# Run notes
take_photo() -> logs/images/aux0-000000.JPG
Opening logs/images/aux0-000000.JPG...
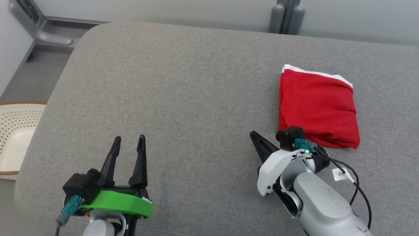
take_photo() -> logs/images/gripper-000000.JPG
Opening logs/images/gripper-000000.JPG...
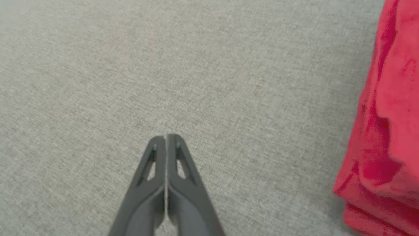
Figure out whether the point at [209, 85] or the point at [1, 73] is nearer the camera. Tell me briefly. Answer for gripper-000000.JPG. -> The point at [209, 85] is nearer the lens.
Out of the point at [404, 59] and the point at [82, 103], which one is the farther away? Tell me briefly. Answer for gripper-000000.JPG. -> The point at [82, 103] lies farther out.
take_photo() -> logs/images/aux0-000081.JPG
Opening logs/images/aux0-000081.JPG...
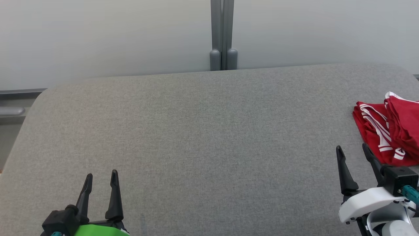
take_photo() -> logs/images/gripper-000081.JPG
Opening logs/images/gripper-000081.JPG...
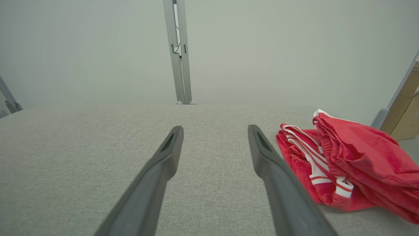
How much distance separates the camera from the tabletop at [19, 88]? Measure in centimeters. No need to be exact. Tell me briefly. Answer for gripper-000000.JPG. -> Estimated at 21 cm.
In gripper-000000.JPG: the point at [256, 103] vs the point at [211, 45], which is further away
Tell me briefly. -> The point at [211, 45] lies farther out.
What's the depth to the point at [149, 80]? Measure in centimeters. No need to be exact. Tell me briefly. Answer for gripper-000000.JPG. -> 20 cm, roughly.
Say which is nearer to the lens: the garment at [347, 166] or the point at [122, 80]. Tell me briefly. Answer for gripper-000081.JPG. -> the garment at [347, 166]
